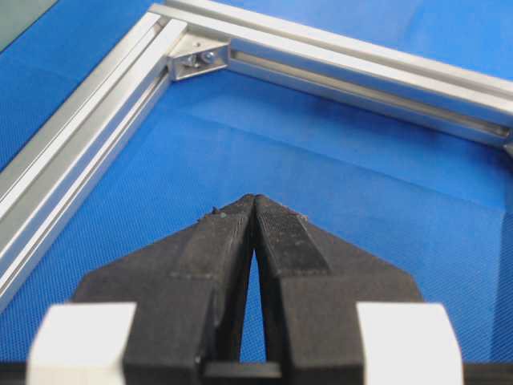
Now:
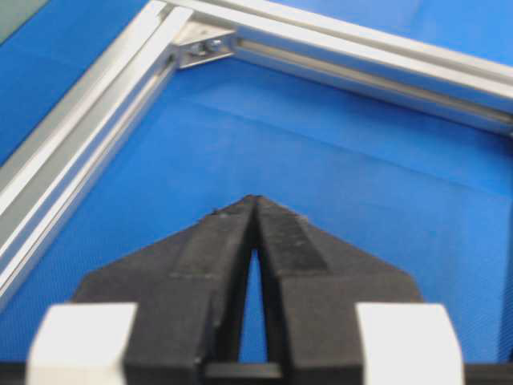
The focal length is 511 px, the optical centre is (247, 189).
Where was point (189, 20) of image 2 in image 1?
[183, 32]
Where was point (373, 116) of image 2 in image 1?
[365, 128]
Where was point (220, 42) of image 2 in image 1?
[214, 54]
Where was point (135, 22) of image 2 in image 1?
[130, 34]
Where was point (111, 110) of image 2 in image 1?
[105, 120]
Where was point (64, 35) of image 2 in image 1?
[61, 47]
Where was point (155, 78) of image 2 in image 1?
[150, 89]
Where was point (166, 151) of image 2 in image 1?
[159, 161]
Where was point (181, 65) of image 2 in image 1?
[175, 77]
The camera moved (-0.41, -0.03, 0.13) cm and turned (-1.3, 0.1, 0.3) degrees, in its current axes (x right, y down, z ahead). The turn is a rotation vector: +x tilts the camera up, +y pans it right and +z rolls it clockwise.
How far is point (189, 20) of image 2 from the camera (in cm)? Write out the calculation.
In image 1: (183, 32)
Lens distortion: small
With the camera's turn undone = (183, 32) rotated by (1.3, -0.1, -0.3) degrees = (181, 20)
Disparity in x = 181 - 189 = -8 px, too small to triangulate
Depth ~ 30.0 cm
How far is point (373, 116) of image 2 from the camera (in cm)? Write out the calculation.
In image 1: (365, 128)
Lens distortion: small
With the camera's turn undone = (365, 128) rotated by (1.3, -0.1, -0.3) degrees = (364, 116)
Disparity in x = 364 - 373 = -9 px, too small to triangulate
Depth ~ 29.0 cm
